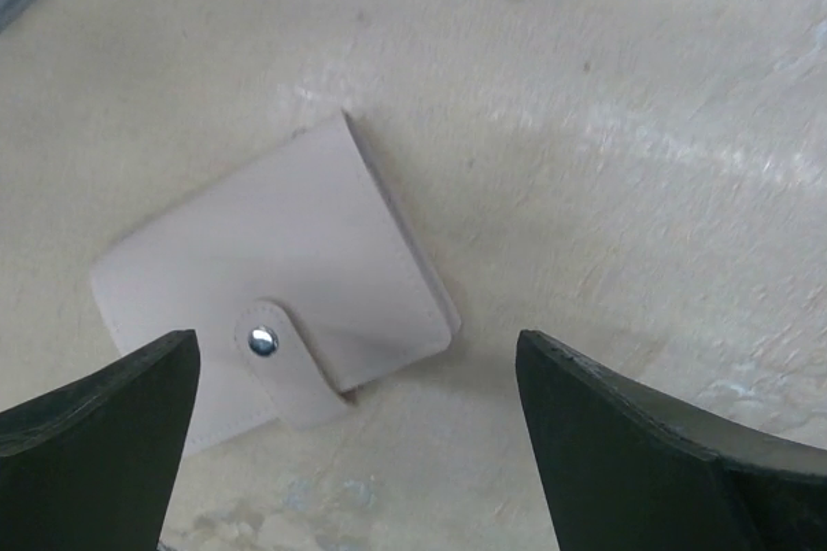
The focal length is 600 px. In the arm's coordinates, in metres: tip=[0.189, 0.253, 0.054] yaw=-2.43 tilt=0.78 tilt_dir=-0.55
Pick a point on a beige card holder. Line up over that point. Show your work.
Beige card holder: at (285, 258)
Spot straight below the gripper: (388, 323)
Error right in the picture ≈ -0.033 m
Error up in the picture ≈ 0.020 m
Picture right, in the arm's axes = (cos(yaw), sin(yaw)) = (cos(-2.43), sin(-2.43)) = (-0.757, -0.653)
Picture up, in the arm's axes = (-sin(yaw), cos(yaw)) = (0.653, -0.757)
Move = error right × picture right + error up × picture up = -0.033 × (-0.757, -0.653) + 0.020 × (0.653, -0.757) = (0.038, 0.006) m
New position = tip + move = (0.189, 0.253) + (0.038, 0.006) = (0.227, 0.259) m
Length of the move = √(0.038² + 0.006²) = 0.038 m
Lined up to begin with (within 0.02 m)? 0.038 ≥ 0.02, so no
